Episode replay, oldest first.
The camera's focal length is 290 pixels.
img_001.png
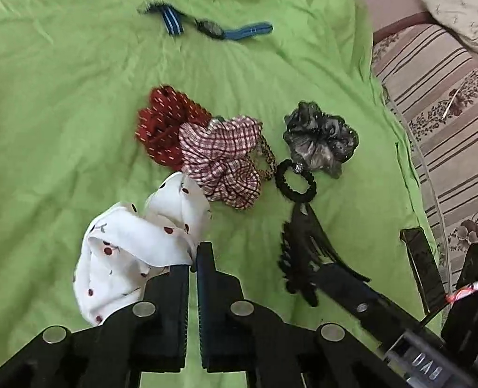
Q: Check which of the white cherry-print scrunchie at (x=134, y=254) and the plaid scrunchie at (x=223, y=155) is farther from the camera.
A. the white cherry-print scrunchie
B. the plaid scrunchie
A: B
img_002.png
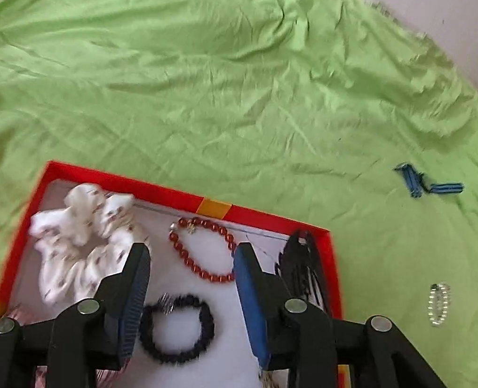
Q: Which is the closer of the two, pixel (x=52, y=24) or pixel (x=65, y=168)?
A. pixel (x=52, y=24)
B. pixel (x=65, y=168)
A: B
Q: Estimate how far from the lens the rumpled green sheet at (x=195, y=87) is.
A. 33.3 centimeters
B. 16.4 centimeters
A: A
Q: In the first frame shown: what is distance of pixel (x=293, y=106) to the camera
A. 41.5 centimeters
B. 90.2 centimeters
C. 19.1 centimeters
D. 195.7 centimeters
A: A
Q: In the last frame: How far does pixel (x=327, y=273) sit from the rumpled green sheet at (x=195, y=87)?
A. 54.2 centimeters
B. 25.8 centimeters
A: B
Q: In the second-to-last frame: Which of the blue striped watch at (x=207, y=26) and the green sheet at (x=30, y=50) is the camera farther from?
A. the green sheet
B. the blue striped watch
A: B
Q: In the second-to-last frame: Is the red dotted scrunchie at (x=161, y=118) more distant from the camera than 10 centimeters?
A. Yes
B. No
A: A
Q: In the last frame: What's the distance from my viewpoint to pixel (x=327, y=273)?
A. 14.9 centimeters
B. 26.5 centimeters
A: B
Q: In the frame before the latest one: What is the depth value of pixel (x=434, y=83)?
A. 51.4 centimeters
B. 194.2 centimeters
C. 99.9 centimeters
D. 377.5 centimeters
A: A
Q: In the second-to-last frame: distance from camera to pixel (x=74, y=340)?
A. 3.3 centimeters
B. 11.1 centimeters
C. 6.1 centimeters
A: C
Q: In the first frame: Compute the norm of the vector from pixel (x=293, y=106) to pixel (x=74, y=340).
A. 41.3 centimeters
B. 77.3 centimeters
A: A
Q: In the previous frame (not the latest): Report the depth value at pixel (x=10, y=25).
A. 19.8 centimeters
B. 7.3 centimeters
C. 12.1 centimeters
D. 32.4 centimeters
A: A
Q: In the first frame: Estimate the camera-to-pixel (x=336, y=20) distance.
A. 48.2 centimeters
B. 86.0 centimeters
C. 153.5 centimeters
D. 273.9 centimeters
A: A
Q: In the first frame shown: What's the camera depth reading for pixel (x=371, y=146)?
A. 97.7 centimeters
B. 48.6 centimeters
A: B
